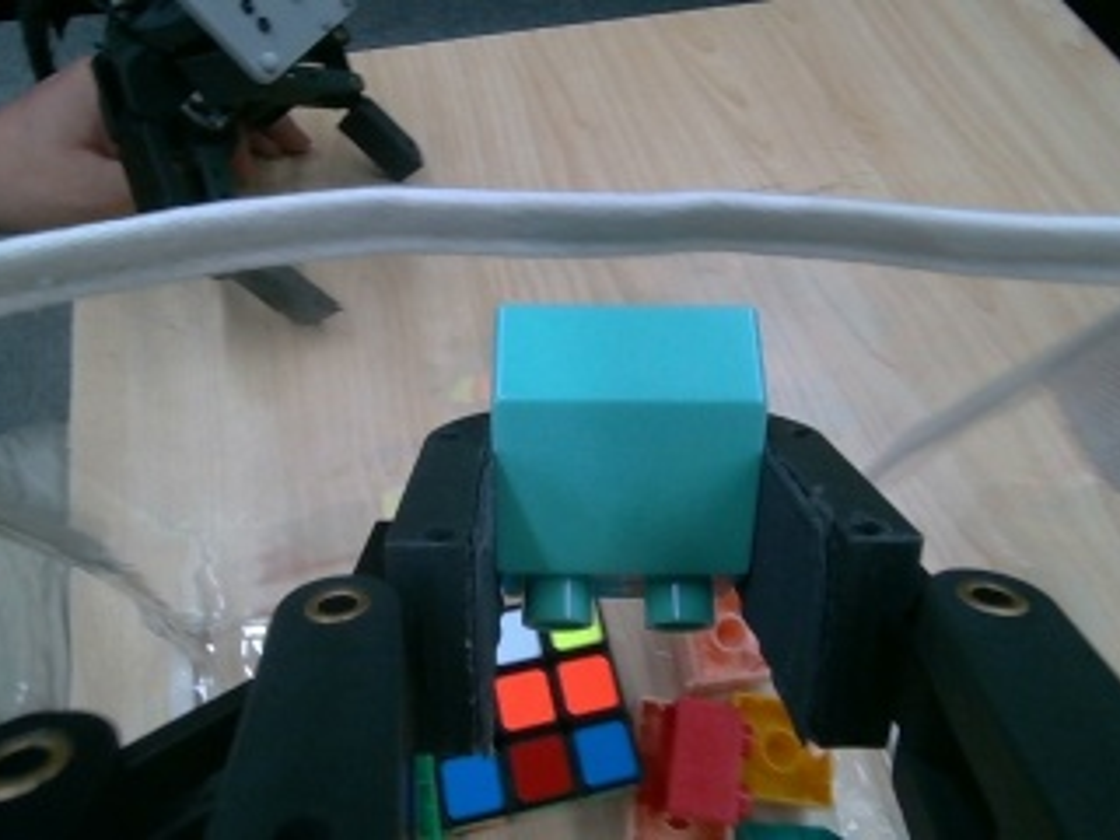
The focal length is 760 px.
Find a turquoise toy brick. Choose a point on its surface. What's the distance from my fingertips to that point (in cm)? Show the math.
Where the fingertips would meet: pixel (611, 479), depth ≈ 11.2 cm
Turquoise toy brick: pixel (628, 393), depth ≈ 9.3 cm
Forward = object depth - fingertip depth = 9.3 - 11.2 = -1.9 cm
Right of the fingertips ≈ 0.1 cm
Down from the fingertips ≈ -1.2 cm
Straight-line distance = sqrt(forward^2 + right^2 + down^2) = sqrt((-1.9)^2 + 0.1^2 + (-1.2)^2) = 2.2 cm
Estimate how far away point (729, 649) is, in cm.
25.7
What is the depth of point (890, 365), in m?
0.34
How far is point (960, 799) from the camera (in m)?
0.07
